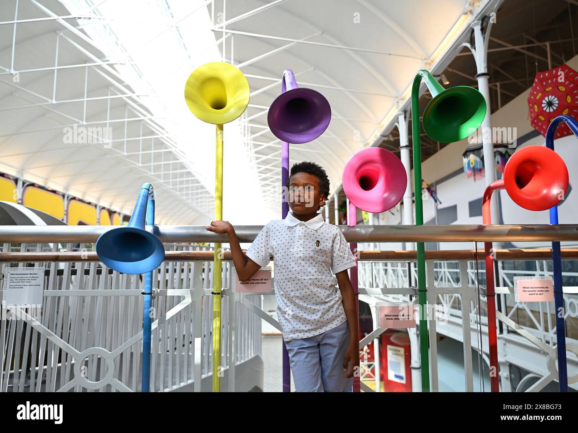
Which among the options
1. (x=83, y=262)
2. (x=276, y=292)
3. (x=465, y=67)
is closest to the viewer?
(x=276, y=292)

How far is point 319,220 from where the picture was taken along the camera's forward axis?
1.51 m

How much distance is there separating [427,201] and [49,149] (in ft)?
41.7

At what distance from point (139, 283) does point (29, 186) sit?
14206mm

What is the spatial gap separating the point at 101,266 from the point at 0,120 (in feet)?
40.2

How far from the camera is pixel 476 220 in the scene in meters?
8.32

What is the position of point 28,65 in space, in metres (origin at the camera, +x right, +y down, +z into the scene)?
(-6.75, -3.91, 9.87)

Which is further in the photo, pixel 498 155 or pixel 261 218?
pixel 261 218

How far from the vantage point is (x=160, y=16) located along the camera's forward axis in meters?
8.23

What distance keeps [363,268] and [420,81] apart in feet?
3.22

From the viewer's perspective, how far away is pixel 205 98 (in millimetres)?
1630

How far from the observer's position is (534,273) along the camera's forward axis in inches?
71.3

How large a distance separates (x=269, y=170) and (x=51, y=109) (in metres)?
14.0

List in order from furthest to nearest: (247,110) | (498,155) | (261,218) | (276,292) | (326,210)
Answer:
(261,218) > (326,210) > (247,110) > (498,155) > (276,292)

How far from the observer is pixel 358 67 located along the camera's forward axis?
8.96 m

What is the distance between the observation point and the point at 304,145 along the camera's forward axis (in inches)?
614

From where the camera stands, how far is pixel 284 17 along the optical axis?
8750 mm

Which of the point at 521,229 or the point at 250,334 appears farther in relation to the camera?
the point at 250,334

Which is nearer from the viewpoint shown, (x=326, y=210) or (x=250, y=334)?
(x=250, y=334)

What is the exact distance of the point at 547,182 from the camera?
5.22 ft

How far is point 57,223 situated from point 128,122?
25.9 feet

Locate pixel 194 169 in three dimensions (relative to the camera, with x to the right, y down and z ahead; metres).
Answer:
(-4.25, -2.12, 17.10)

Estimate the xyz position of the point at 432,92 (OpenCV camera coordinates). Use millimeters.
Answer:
(579, -504, 1541)
